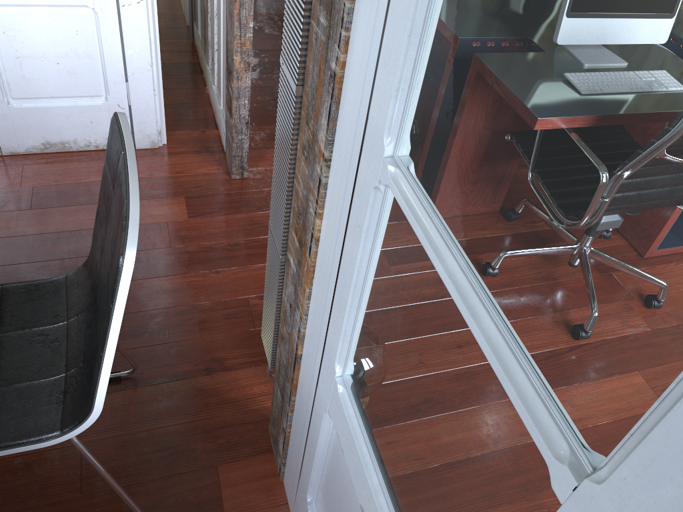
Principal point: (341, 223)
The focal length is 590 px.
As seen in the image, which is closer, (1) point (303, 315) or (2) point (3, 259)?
(1) point (303, 315)

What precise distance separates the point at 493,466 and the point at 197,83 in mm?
2843

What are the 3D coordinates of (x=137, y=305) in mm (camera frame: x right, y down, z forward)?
(-677, 272, 1956)

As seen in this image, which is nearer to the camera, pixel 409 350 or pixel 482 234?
pixel 482 234

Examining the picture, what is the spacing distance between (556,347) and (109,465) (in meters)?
1.45

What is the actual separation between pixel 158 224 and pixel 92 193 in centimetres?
32

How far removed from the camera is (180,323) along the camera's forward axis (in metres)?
1.92

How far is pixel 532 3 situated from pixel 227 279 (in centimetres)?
178

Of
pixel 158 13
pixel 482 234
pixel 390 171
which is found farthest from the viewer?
pixel 158 13

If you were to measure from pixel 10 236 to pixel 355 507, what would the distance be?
1685 millimetres

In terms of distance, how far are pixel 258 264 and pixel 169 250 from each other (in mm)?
330

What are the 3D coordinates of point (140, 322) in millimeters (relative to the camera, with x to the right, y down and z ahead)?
(-648, 320, 1904)

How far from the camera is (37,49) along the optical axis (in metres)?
2.20

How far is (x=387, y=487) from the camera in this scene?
84 cm

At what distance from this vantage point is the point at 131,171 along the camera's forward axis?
1028 millimetres

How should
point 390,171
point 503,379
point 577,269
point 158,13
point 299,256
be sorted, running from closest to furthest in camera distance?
point 577,269 → point 503,379 → point 390,171 → point 299,256 → point 158,13

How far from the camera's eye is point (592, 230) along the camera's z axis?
0.40 meters

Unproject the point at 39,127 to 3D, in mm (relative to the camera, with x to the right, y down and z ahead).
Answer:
(-1229, -387, 2399)

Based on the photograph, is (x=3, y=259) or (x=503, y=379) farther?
(x=3, y=259)

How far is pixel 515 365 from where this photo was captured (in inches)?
19.5

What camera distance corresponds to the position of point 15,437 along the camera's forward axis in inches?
43.5

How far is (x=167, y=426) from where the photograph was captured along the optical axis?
5.43 ft

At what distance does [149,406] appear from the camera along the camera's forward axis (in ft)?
5.55
